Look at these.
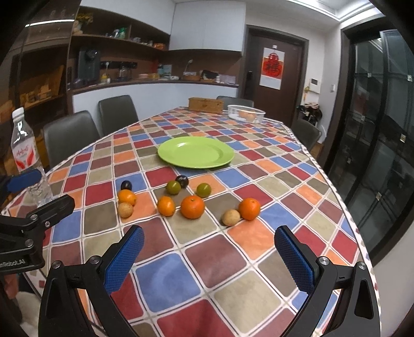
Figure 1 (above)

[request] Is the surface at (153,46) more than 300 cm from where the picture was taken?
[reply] No
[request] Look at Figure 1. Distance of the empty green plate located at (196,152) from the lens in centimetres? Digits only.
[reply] 47.5
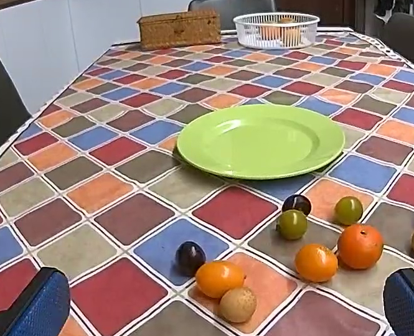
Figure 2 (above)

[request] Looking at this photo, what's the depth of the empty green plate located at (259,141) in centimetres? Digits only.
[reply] 52.0
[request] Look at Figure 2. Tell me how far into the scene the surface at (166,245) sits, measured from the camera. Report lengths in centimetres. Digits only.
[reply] 36.0
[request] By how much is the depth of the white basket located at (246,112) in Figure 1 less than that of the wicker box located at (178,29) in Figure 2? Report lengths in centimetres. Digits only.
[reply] 23.7
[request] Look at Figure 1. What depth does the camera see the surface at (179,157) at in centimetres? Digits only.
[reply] 44.2
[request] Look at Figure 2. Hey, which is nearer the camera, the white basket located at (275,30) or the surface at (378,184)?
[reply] surface at (378,184)
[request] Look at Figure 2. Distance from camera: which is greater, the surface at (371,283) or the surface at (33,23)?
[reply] surface at (33,23)
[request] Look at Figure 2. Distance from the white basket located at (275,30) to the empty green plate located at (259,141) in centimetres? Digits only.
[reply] 59.1
